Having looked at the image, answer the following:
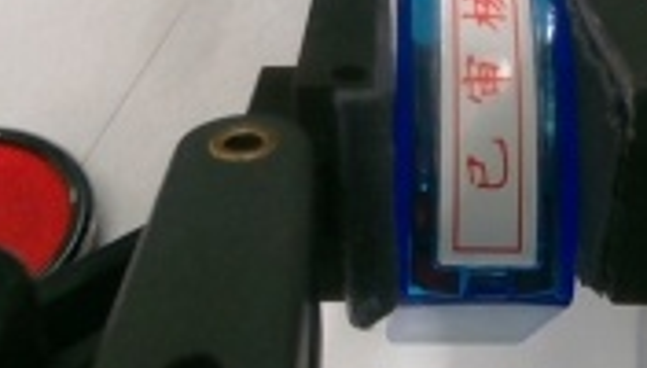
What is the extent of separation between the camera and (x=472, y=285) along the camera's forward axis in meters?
0.089

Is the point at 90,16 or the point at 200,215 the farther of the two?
the point at 90,16

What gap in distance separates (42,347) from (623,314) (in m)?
0.224

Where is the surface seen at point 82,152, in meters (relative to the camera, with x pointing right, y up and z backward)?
(-0.078, 0.011, -0.272)

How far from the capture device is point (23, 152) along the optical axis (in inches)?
10.07

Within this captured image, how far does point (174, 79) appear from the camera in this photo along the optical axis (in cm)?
29.5

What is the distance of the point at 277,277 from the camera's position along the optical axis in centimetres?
6.3

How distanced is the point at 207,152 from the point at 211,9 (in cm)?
25.0

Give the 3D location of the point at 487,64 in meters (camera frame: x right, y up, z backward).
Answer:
(0.018, 0.013, -0.085)

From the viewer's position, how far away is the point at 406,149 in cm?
8.7

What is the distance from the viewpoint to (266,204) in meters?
0.072

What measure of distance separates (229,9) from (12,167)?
10.8 centimetres

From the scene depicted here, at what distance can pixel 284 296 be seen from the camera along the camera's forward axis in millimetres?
62

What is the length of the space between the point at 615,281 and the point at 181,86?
8.89 inches

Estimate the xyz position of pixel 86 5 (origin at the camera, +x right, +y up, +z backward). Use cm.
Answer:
(-9.0, 6.9, -31.2)

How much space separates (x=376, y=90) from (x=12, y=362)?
0.041 m

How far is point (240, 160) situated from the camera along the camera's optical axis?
0.254ft

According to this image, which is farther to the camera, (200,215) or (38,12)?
(38,12)

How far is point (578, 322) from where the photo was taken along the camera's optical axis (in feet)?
0.830

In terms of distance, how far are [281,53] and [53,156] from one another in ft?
0.307
